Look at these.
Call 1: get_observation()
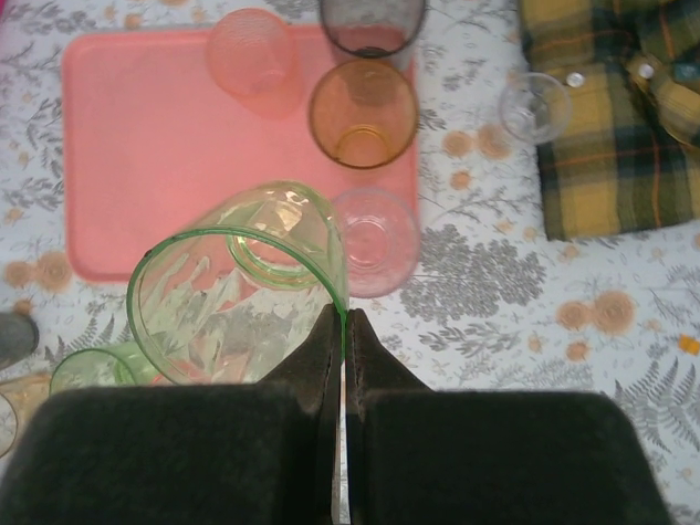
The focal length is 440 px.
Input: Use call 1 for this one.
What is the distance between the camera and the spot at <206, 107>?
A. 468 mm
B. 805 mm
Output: A
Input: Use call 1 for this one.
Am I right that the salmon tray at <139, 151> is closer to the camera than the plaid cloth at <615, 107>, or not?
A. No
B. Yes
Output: A
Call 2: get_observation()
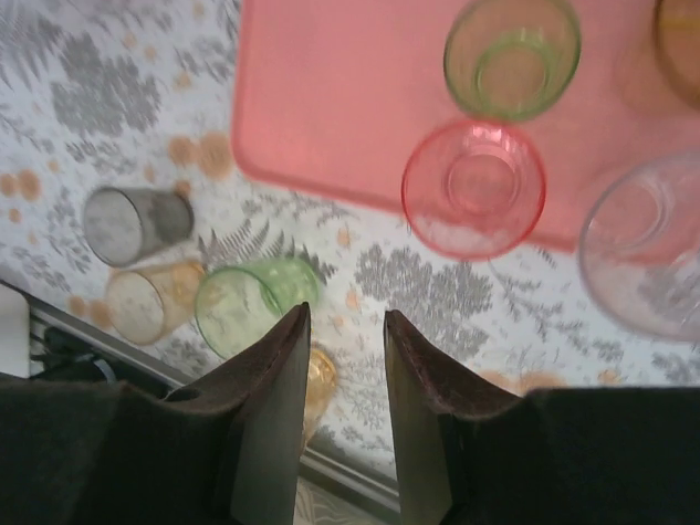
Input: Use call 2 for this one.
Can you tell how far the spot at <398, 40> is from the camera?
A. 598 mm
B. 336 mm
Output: B
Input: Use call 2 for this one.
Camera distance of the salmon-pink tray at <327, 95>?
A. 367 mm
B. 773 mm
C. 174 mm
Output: A
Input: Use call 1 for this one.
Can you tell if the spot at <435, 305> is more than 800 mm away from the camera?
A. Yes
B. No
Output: B
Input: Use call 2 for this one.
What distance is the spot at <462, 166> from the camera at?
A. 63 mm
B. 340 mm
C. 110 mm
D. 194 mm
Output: B
